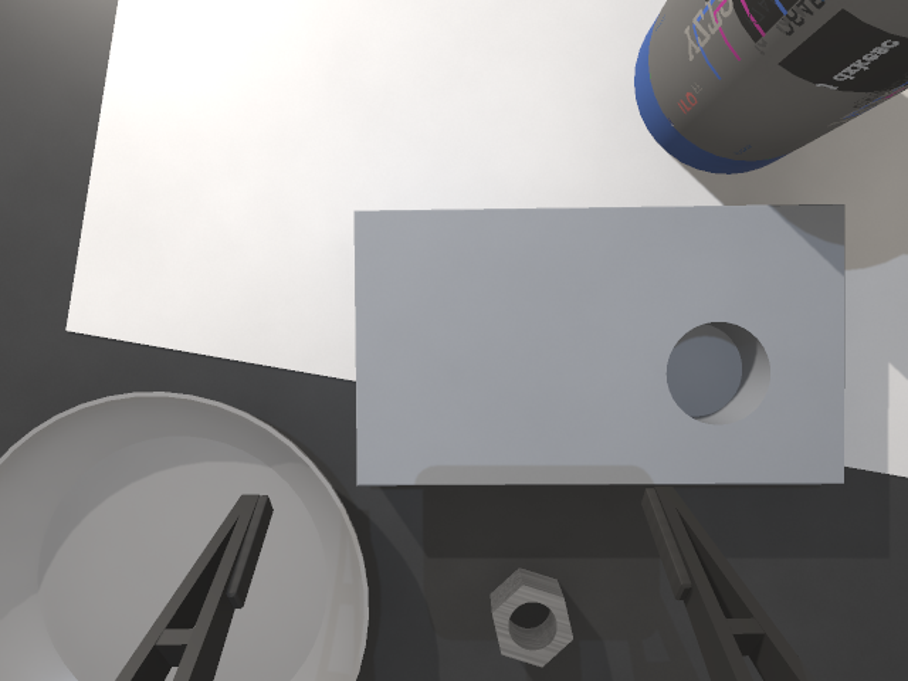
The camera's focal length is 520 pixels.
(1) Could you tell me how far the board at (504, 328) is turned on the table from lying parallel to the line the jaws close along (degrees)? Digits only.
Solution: 1
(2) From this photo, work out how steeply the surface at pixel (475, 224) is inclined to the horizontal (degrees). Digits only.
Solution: 0
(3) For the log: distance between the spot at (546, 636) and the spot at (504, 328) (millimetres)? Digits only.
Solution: 112
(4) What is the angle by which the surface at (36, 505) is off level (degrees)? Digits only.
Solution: 33
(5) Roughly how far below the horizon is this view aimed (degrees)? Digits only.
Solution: 89
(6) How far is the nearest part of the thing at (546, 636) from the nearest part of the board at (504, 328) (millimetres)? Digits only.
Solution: 37
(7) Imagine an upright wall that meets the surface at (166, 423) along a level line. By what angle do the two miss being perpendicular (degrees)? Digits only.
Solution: 33
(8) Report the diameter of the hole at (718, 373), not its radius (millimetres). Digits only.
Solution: 34
